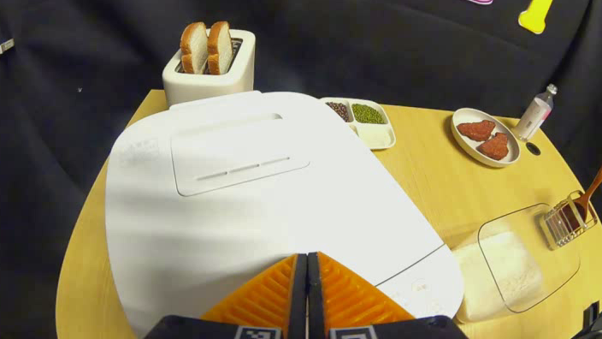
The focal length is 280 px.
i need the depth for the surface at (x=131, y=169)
18.6 centimeters
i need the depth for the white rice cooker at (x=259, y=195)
18.5 centimeters
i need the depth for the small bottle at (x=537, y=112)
51.4 centimeters
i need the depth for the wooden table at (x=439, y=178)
47.2 centimeters
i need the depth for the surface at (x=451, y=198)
44.1 centimeters
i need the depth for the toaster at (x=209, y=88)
32.8 centimeters
